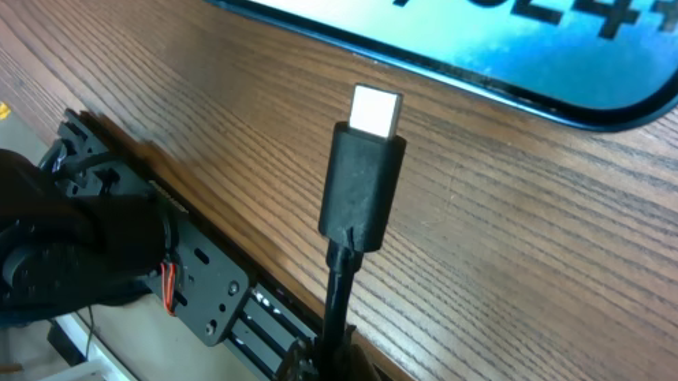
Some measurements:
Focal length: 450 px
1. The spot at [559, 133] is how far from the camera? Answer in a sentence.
From the viewpoint of this photo, the spot at [559, 133] is 24.7 cm away.
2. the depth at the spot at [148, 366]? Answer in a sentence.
The camera is separated from the spot at [148, 366] by 156.7 cm.
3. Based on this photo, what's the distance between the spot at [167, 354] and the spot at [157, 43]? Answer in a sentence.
Taking depth into account, the spot at [167, 354] and the spot at [157, 43] are 141.3 cm apart.
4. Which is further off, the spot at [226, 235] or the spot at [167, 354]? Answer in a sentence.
As for the spot at [226, 235] and the spot at [167, 354], the farther away is the spot at [167, 354].
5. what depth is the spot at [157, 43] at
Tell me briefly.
The spot at [157, 43] sits 37.7 cm from the camera.
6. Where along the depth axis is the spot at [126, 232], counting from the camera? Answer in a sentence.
The spot at [126, 232] lies at roughly 29.1 cm from the camera.
